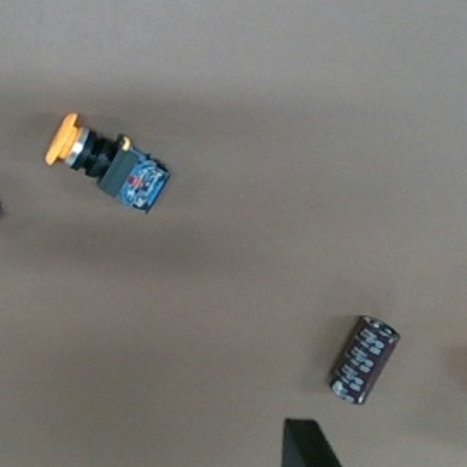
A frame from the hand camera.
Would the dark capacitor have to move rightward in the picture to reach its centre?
no

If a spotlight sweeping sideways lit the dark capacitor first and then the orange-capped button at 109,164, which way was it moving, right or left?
left

